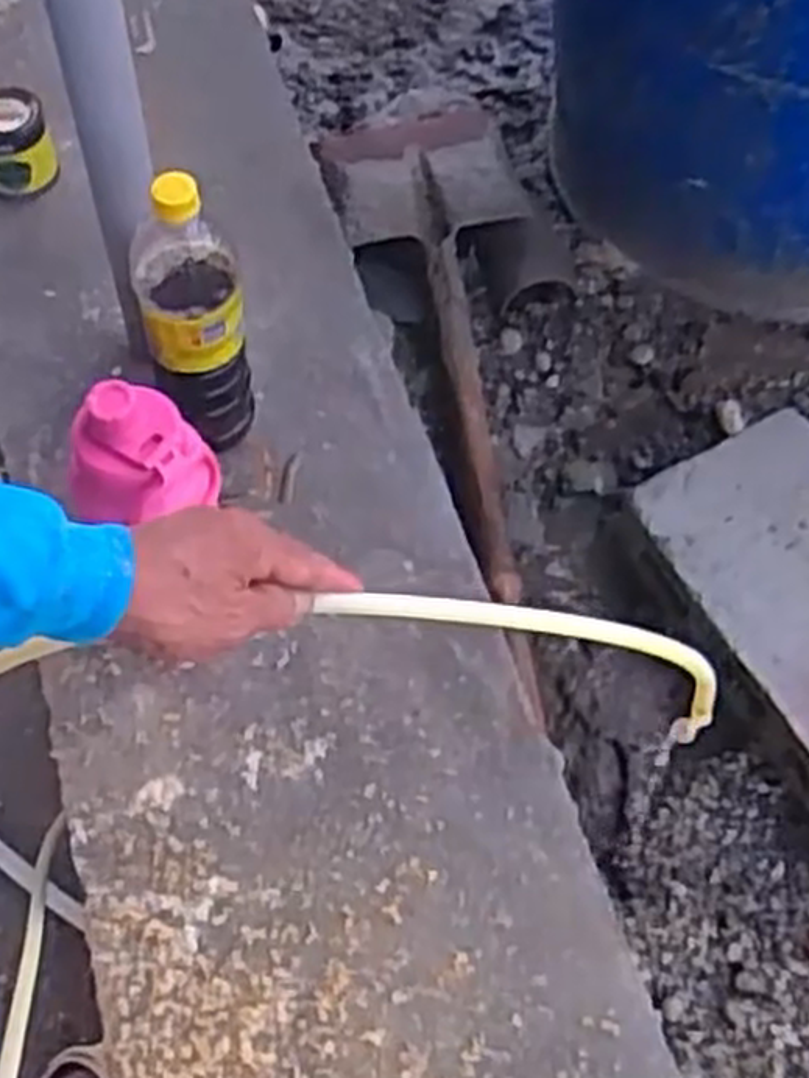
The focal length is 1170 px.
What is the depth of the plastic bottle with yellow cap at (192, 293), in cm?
89.0
